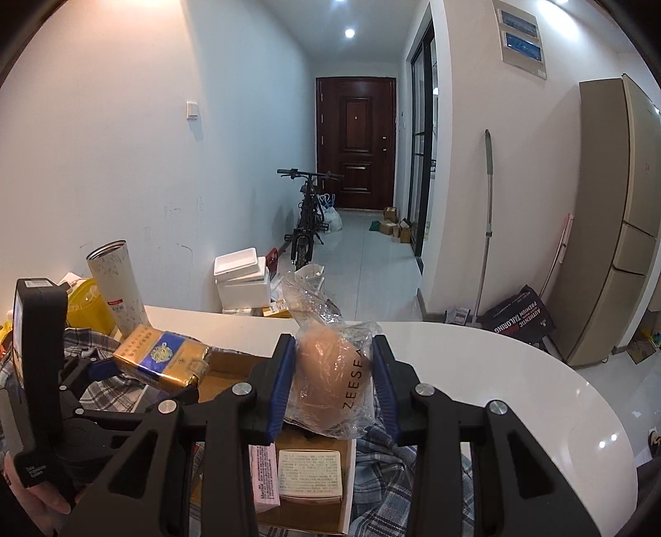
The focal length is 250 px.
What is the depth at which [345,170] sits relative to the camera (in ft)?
12.131

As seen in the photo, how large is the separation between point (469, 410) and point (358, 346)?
5.3 cm

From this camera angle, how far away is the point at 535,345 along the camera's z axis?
1.090m

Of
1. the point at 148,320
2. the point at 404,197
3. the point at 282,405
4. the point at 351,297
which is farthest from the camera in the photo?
the point at 404,197

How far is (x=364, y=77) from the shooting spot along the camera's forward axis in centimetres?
292.4

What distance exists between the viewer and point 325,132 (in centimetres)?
344.8

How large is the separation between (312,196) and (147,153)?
168.7 cm

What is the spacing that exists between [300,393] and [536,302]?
163.4 centimetres

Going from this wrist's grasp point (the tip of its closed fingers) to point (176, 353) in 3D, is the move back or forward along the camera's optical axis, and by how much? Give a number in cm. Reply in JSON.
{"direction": "forward", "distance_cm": 6.4}

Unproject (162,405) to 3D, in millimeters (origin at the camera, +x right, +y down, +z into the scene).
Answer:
(-49, 38, 55)

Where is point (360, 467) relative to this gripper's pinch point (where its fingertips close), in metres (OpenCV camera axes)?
(0.029, 0.151, 0.067)

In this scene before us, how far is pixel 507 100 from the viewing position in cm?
83.5

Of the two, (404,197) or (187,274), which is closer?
(187,274)

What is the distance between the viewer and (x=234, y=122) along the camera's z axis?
4.340ft

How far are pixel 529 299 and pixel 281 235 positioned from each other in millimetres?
2196

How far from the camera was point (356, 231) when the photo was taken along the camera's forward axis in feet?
10.107

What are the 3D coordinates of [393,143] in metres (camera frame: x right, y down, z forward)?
(0.968, -2.004, 3.372)

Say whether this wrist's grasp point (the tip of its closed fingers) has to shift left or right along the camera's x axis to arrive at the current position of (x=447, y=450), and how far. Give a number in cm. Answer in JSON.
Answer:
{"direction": "right", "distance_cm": 2.7}

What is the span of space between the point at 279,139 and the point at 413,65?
5.809 feet

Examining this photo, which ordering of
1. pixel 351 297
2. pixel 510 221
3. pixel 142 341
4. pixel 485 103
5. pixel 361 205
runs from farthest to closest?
1. pixel 361 205
2. pixel 351 297
3. pixel 510 221
4. pixel 485 103
5. pixel 142 341

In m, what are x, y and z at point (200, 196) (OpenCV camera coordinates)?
(-0.670, -0.412, 1.153)

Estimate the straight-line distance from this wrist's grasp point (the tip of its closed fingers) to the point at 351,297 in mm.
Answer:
1728

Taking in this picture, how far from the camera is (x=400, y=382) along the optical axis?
75 mm

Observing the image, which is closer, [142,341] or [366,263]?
[142,341]

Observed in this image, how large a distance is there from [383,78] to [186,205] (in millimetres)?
3528

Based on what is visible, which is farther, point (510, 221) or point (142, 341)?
point (510, 221)

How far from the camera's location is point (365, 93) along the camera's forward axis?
3058mm
